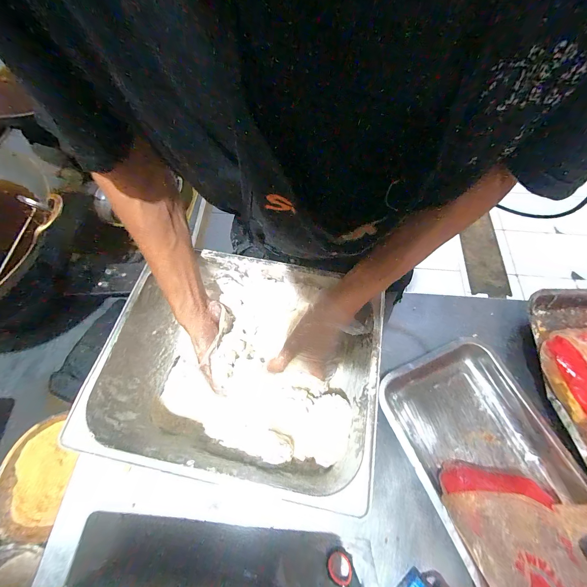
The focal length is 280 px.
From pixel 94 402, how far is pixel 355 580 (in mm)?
378

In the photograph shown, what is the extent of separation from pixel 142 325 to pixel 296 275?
218mm

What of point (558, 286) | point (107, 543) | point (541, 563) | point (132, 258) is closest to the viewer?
point (541, 563)

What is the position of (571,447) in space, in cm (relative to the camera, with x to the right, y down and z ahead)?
(37.5, 20.7, 37.7)

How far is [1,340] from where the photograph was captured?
54.8cm

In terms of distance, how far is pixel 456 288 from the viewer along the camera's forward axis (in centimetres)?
138.8

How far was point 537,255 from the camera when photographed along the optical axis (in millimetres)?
1519

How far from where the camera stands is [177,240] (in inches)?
13.50

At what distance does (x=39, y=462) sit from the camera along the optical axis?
0.520 m

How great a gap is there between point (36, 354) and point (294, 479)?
702 mm

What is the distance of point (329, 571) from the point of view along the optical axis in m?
0.349

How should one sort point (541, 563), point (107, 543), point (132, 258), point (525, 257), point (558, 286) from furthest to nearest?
point (525, 257)
point (558, 286)
point (132, 258)
point (107, 543)
point (541, 563)

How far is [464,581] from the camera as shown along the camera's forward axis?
344 millimetres

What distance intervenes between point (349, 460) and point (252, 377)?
0.205 metres

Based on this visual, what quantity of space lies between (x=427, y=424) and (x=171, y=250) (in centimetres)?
43.8

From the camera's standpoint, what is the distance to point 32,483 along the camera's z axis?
1.679ft

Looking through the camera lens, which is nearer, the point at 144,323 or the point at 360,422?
the point at 360,422

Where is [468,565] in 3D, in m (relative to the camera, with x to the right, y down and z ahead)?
(0.205, 0.319, 0.329)

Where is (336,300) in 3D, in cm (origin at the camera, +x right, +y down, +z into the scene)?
(5.4, 0.8, 34.9)

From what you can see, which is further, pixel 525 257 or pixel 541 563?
pixel 525 257

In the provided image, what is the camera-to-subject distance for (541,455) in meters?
0.390

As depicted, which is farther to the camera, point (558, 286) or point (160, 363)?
point (558, 286)

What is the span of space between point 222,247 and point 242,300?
0.993 ft
